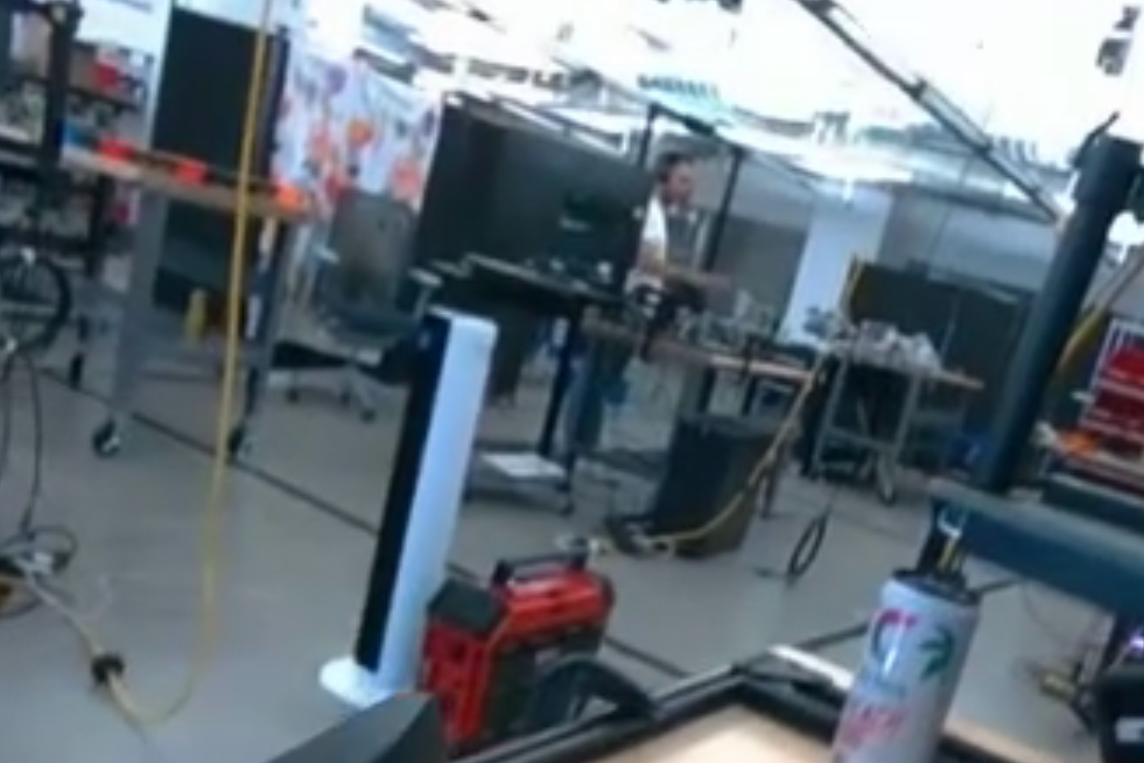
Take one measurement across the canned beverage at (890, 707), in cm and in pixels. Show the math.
Real size ≈ 5.7 cm
Edges: (847, 694), (943, 724)
Size in the image = √((943 - 847)² + (724 - 694)²) = 101 px
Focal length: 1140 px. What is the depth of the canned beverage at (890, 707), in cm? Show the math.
Depth = focal length × real size / size in the image = 1140 × 5.7 / 101 = 64.3 cm
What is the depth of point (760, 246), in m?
5.333
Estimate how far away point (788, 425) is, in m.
4.506
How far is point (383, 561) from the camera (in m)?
2.658
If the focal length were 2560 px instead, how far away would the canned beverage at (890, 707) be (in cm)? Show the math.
Depth = focal length × real size / size in the image = 2560 × 5.7 / 101 = 144.5 cm
